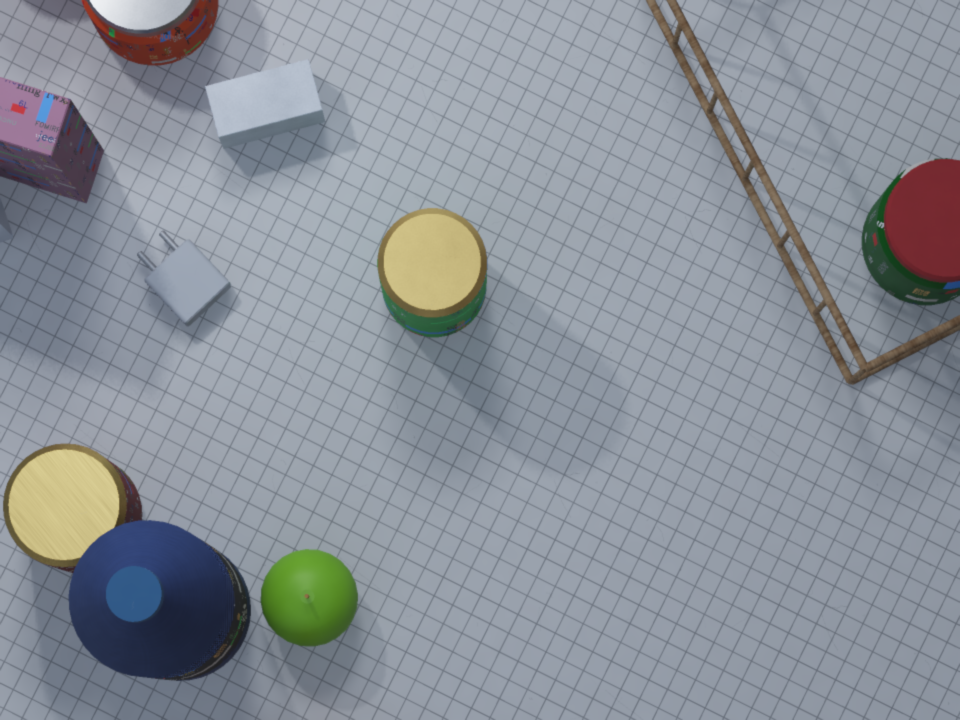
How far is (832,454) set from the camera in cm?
221.9

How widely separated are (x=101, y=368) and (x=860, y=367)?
18.77 inches

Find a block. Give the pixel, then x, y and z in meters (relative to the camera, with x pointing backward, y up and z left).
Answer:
(265, 104), at (-2.194, 0.159, 0.133)

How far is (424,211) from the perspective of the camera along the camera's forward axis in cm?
211.3

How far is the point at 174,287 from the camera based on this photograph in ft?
7.242

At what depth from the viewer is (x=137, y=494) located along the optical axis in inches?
86.50

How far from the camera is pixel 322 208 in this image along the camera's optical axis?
7.329 ft

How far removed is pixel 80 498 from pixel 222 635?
0.144 metres

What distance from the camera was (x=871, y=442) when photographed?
222.0 centimetres

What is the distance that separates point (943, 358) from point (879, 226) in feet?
0.418

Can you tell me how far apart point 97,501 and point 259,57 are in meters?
0.322

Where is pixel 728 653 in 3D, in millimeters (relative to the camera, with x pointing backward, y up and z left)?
(-2207, -184, -155)

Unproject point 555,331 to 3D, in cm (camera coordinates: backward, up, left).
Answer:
(-222.6, 1.8, -4.8)

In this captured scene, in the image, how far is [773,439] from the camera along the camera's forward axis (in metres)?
2.220

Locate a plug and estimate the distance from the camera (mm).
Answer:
(185, 280), 2208 mm

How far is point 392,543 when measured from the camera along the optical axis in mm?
2213
